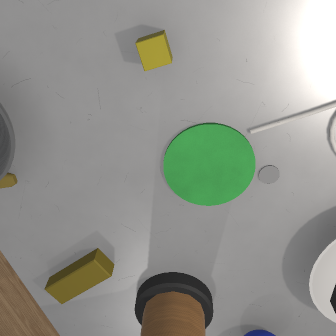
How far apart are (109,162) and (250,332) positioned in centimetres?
26.3

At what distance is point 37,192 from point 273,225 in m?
0.245

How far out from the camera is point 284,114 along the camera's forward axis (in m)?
0.356

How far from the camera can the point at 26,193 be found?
15.98 inches

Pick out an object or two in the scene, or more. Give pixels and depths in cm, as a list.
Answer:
- coaster (209, 164): 37.7 cm
- block (154, 50): 31.2 cm
- coin (269, 174): 38.2 cm

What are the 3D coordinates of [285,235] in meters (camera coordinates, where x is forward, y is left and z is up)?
(0.416, -0.122, -0.070)

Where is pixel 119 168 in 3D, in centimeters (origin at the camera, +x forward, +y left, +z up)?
(38.8, 4.8, -0.1)

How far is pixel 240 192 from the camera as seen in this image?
390mm

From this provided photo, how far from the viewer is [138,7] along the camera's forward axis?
0.320 meters

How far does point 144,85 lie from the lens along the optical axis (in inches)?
13.73

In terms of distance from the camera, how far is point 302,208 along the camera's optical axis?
0.400 meters

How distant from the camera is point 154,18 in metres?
0.323

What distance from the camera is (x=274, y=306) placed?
1.520ft

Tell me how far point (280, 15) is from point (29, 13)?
0.202 m
